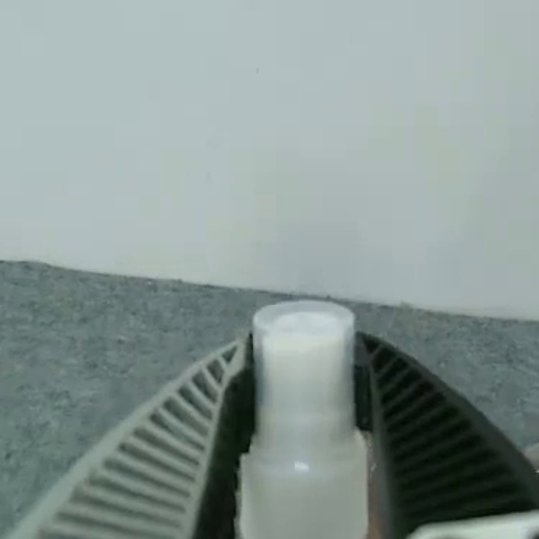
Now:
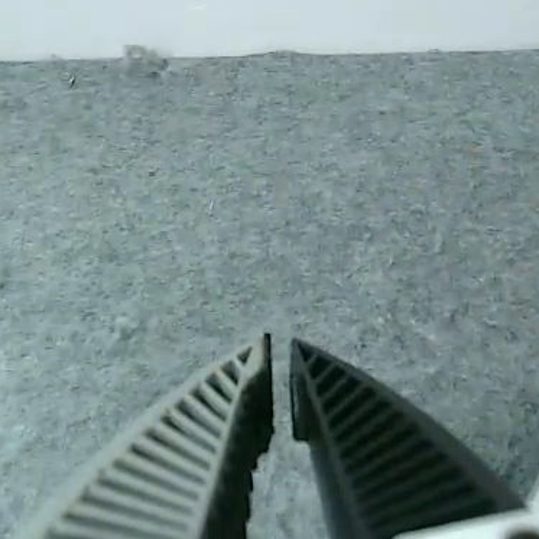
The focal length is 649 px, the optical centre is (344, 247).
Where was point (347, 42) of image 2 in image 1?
[99, 258]
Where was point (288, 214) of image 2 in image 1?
[11, 445]
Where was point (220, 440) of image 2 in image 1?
on the gripper
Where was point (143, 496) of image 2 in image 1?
on the gripper
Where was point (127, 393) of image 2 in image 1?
out of view
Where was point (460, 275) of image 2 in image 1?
hidden
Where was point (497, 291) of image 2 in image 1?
hidden
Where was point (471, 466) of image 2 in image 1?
on the gripper
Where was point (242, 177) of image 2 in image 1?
out of view
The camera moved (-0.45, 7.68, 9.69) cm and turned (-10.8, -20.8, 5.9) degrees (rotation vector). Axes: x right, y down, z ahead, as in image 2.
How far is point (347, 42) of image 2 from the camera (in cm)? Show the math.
Match in image 1: (99, 258)
Lens distortion: small
Corrected for the turn = (99, 258) rotated by (10.8, 20.8, -5.9) degrees = (340, 149)
Parallax in y = 149 - 42 = 107 px
Pixels from centre = 149 - 247 = -98 px
Depth = (focal length · move down - pixels from centre · move ahead) / parallax = (649 · 7.68 - (-98) · 9.69) / 107 = (4984.32 - (-949.62)) / 107 = 5933.94 / 107 = 55.5 cm
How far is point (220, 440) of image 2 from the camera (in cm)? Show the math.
Match in image 1: it moves with the camera, so can't triangulate
Depth ≈ 9.8 cm
